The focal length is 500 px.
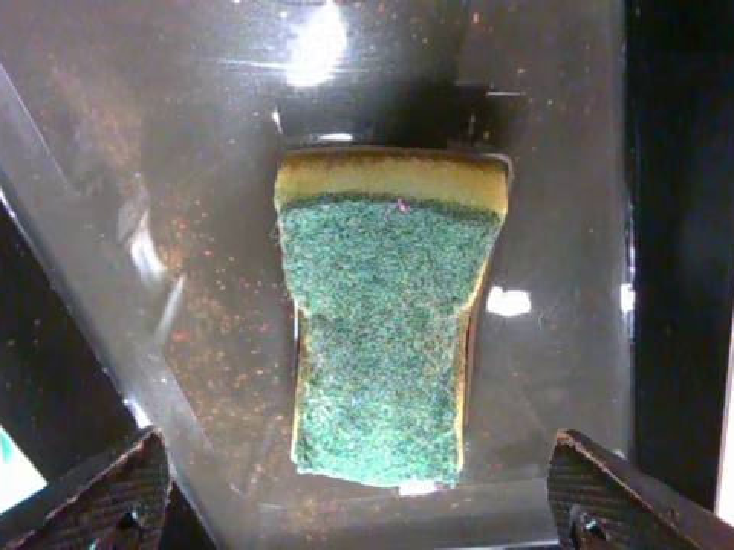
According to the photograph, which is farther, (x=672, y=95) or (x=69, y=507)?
(x=672, y=95)

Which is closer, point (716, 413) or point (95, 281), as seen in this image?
point (716, 413)

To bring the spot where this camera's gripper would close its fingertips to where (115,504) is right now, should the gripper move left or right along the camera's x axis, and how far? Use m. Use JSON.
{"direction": "left", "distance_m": 0.037}

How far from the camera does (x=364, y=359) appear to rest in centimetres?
13.4

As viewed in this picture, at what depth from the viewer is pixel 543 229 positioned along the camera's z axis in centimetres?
14.1

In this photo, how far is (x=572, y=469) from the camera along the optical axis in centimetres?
8.6

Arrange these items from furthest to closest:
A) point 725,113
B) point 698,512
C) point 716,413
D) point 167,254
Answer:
1. point 167,254
2. point 716,413
3. point 725,113
4. point 698,512

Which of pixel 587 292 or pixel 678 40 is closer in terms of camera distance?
pixel 678 40

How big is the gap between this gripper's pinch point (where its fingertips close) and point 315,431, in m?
0.056

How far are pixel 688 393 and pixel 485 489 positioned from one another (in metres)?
0.090

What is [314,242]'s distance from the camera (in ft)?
0.385

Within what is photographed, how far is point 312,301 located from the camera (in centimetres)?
12.7

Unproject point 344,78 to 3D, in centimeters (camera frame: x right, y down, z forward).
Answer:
(-0.6, -4.9, 12.4)

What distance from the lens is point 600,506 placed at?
7.6cm

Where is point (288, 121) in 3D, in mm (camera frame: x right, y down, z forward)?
(-21, -40, 130)

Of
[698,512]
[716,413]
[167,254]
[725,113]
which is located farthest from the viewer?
[167,254]

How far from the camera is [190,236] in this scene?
147 millimetres

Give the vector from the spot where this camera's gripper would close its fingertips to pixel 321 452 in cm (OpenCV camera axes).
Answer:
(-1.1, 1.9, 5.5)

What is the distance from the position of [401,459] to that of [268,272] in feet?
0.225

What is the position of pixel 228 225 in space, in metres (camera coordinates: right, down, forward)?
(-0.041, -0.015, 0.145)

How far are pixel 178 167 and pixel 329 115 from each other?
4.5cm

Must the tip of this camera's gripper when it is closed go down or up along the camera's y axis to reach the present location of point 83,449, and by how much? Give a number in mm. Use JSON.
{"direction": "down", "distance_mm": 23}

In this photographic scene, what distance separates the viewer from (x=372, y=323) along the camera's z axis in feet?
0.423

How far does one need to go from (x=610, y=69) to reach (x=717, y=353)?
7.3 centimetres

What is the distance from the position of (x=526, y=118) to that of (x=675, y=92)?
0.106 feet

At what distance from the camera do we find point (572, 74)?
0.121 metres

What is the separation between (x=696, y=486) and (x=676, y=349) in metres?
0.044
